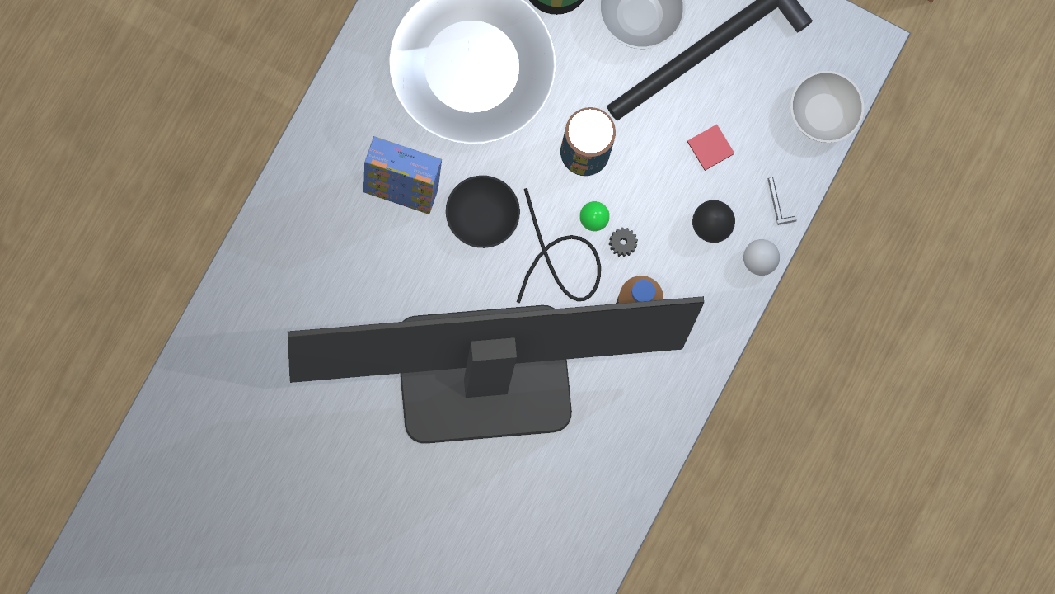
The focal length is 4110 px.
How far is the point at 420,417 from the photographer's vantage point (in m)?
5.379

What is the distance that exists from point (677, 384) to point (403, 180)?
1.509ft

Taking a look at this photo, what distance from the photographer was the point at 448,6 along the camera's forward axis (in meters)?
5.486

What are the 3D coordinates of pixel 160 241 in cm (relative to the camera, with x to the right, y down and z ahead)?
(-55.0, -8.3, 615.0)

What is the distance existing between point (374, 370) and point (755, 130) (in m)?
0.630

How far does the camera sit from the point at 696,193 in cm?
546.6

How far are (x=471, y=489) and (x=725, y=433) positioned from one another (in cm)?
84.7

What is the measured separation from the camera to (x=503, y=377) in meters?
5.260

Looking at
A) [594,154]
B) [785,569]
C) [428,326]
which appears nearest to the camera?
[428,326]

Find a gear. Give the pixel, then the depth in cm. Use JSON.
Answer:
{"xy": [625, 237], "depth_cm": 543.4}

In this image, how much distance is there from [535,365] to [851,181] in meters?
0.986

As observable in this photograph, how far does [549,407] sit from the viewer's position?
539.0cm

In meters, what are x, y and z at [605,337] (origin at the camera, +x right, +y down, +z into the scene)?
(0.099, 0.052, 5.200)

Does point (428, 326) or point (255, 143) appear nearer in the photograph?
point (428, 326)

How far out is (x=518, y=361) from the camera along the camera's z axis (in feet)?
17.423

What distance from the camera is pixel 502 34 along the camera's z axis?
549.1cm

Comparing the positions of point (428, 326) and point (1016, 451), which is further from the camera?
point (1016, 451)

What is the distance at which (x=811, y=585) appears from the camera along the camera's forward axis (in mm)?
6097
